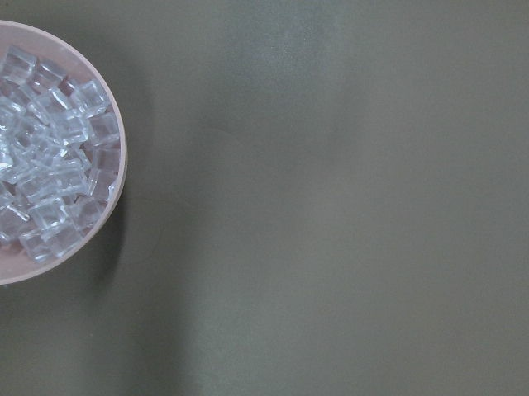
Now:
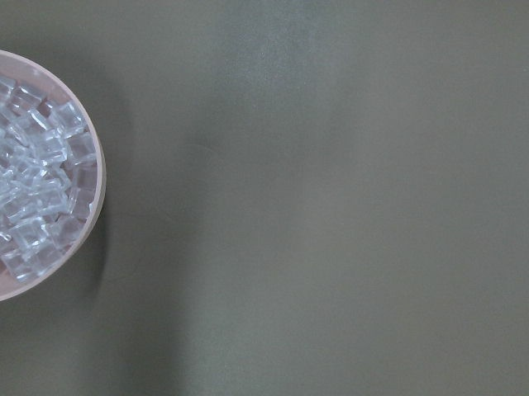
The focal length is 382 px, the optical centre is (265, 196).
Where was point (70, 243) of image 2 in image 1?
[89, 225]
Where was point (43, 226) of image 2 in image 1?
[62, 207]
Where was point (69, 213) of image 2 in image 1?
[89, 194]
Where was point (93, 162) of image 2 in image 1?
[114, 142]
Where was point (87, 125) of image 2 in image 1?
[110, 104]
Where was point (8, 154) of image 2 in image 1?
[28, 133]
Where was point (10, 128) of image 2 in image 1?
[30, 106]
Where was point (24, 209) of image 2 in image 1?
[43, 189]
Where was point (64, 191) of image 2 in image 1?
[84, 172]
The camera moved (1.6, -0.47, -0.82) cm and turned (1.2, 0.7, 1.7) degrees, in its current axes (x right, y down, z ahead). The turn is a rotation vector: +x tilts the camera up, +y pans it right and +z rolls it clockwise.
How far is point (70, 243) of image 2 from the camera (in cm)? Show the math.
In image 1: (89, 225)
Lens distortion: small
Corrected for the turn = (89, 225) rotated by (-1.2, -0.7, -1.7) degrees = (84, 239)
Shift in x = 84 - 70 = 14 px
Pixels from centre = 84 - 265 = -181 px
Depth = (focal length × move right - pixels from centre × move ahead) / shift = (382 × 1.6 - (-181) × (-0.82)) / 14 = (611.2 - 148.42) / 14 = 462.78 / 14 = 33.1 cm
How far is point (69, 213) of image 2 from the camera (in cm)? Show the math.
In image 1: (89, 194)
Lens distortion: small
Corrected for the turn = (89, 194) rotated by (-1.2, -0.7, -1.7) degrees = (83, 207)
Shift in x = 83 - 69 = 14 px
Pixels from centre = 83 - 265 = -182 px
Depth = (focal length × move right - pixels from centre × move ahead) / shift = (382 × 1.6 - (-182) × (-0.82)) / 14 = (611.2 - 149.24) / 14 = 461.96 / 14 = 33.0 cm
